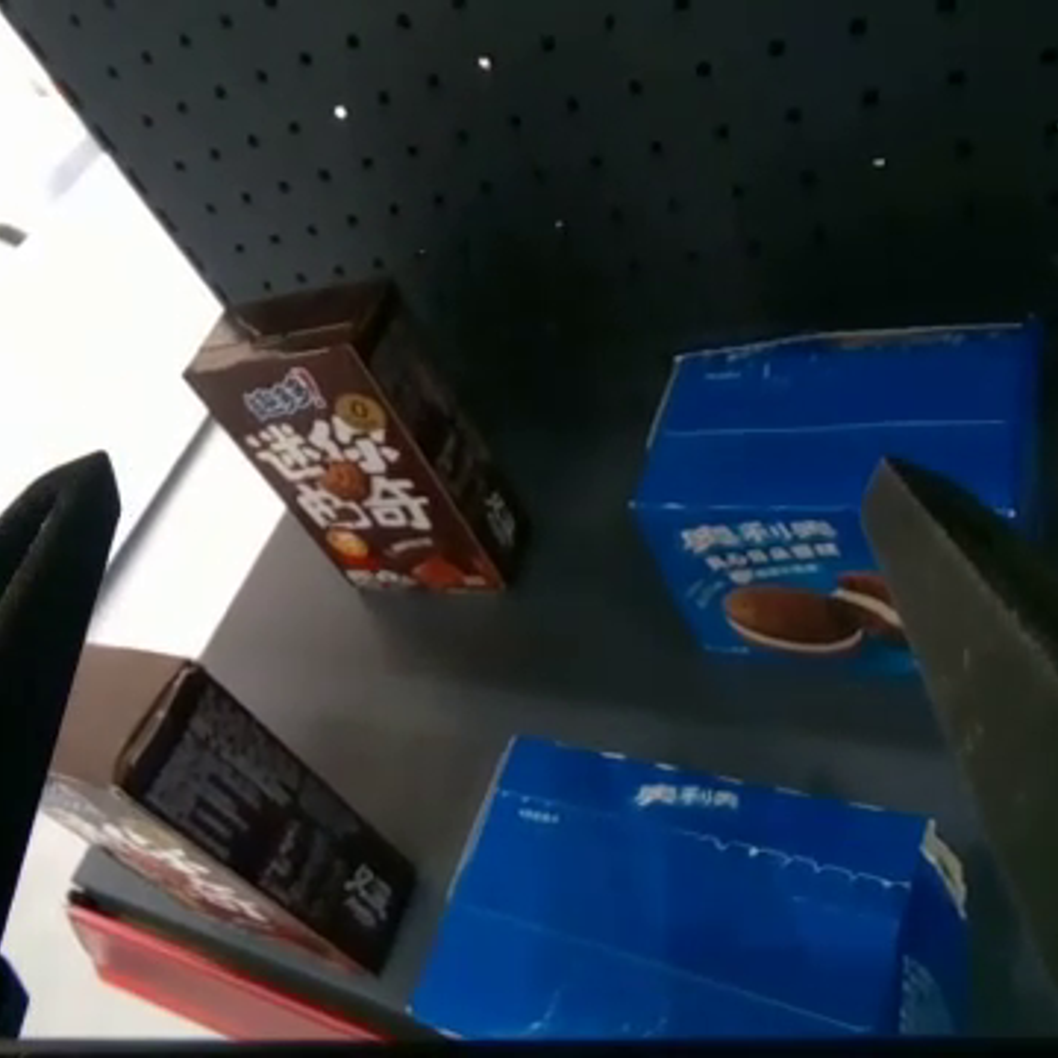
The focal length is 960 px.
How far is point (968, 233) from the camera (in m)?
0.335
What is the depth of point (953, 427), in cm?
27.2
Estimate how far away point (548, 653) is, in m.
0.405
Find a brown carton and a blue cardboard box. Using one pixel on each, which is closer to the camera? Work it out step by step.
Brown carton: at (312, 380), depth ≈ 36.8 cm
Blue cardboard box: at (686, 906), depth ≈ 22.0 cm
Comparison: 22.0 < 36.8
Answer: blue cardboard box
